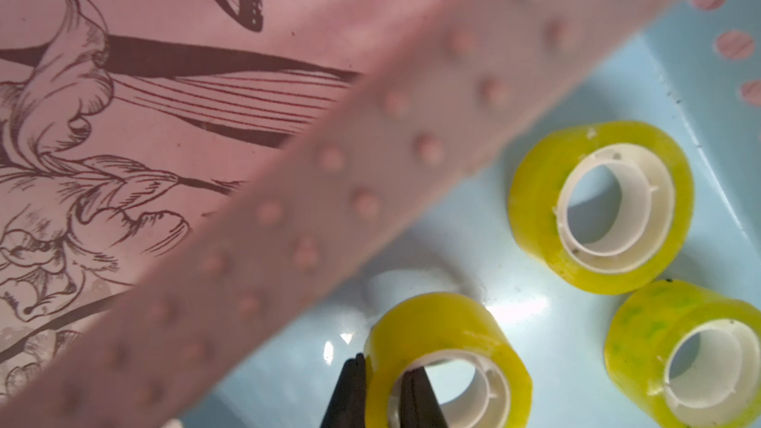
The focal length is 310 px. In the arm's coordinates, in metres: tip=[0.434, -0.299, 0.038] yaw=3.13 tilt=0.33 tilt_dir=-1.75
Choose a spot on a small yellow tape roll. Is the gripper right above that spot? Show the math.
Small yellow tape roll: pixel (706, 402)
Spot straight below the gripper: (385, 377)
Gap right in the picture ≈ 0.114 m
Gap up in the picture ≈ -0.019 m
Picture right, in the arm's axes = (cos(yaw), sin(yaw)) = (cos(3.13), sin(3.13)) = (-1.000, 0.012)
Picture up, in the arm's axes = (-sin(yaw), cos(yaw)) = (-0.012, -1.000)
Move = gap right × picture right + gap up × picture up = 0.114 × (-1.000, 0.012) + (-0.019) × (-0.012, -1.000) = (-0.114, 0.020) m
Target = tip + move = (0.434, -0.299) + (-0.114, 0.020) = (0.320, -0.279) m
Length of the move = √((-0.114)² + 0.020²) = 0.116 m
Lined up (within 0.02 m)? 0.116 ≥ 0.02, so no
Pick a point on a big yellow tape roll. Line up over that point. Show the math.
Big yellow tape roll: pixel (610, 265)
Spot straight below the gripper: (385, 377)
Gap right in the picture ≈ 0.072 m
Gap up in the picture ≈ 0.031 m
Picture right, in the arm's axes = (cos(yaw), sin(yaw)) = (cos(3.13), sin(3.13)) = (-1.000, 0.012)
Picture up, in the arm's axes = (-sin(yaw), cos(yaw)) = (-0.012, -1.000)
Move = gap right × picture right + gap up × picture up = 0.072 × (-1.000, 0.012) + 0.031 × (-0.012, -1.000) = (-0.072, -0.030) m
Target = tip + move = (0.434, -0.299) + (-0.072, -0.030) = (0.362, -0.329) m
Length of the move = √((-0.072)² + (-0.030)²) = 0.078 m
Lined up to begin with (within 0.02 m)? 0.078 ≥ 0.02, so no
